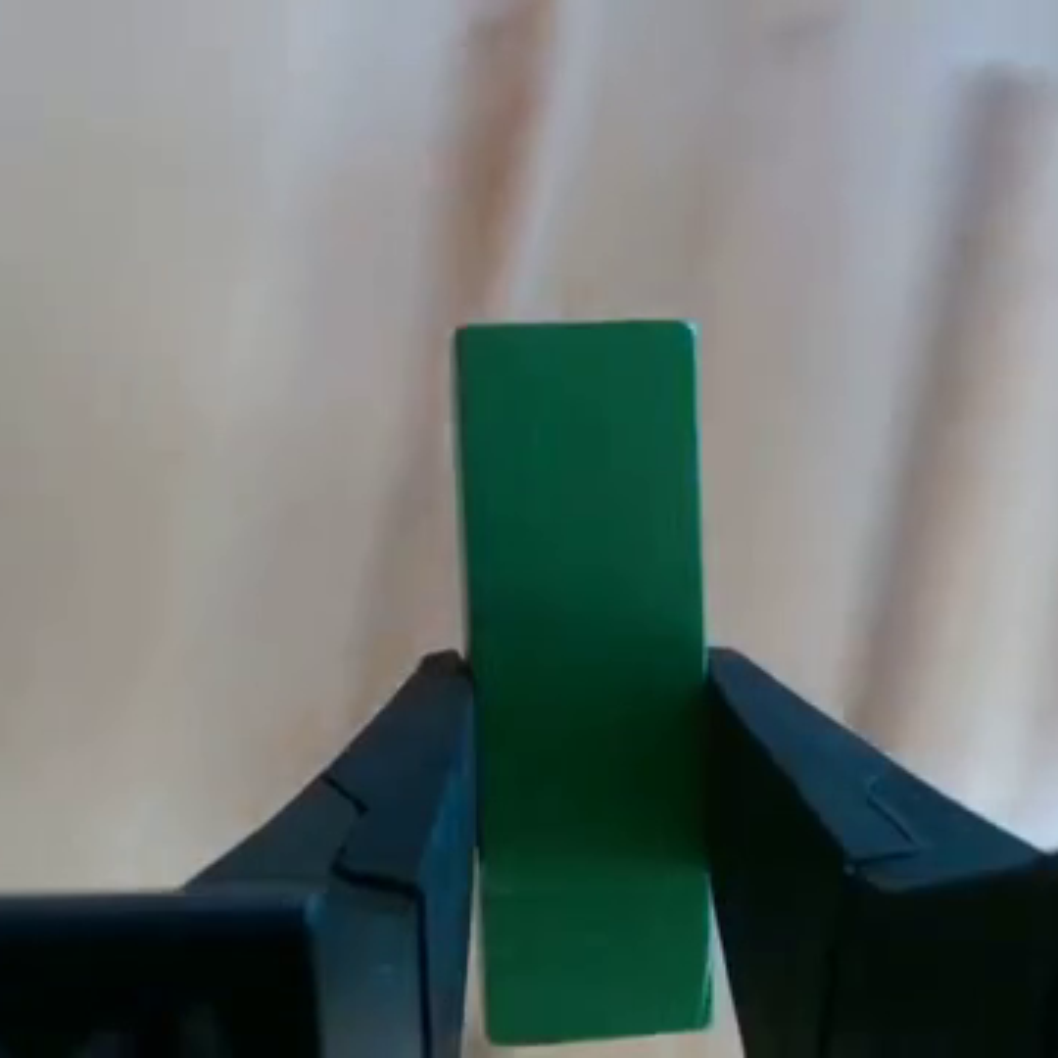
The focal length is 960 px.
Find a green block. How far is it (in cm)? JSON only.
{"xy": [574, 392], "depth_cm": 10.0}
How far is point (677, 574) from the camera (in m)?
0.10
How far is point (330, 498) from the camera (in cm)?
16.2
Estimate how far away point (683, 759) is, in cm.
9.4
